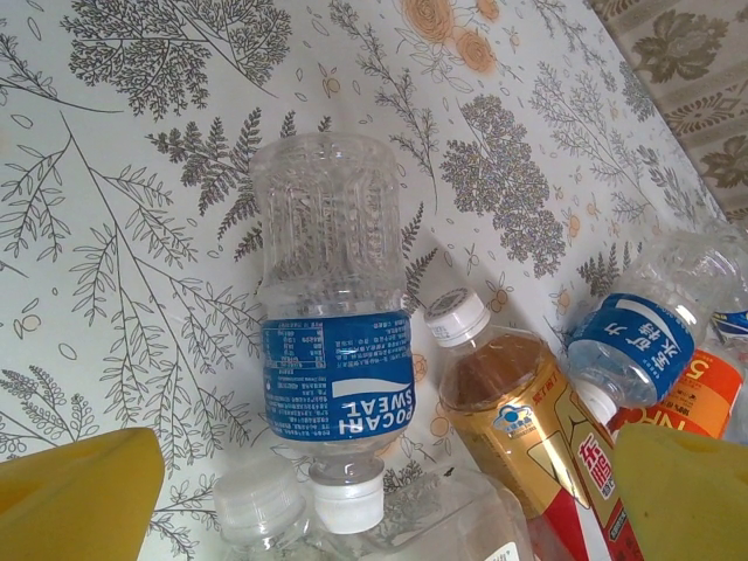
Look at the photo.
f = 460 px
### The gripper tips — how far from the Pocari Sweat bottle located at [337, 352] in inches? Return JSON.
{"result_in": 3.0}

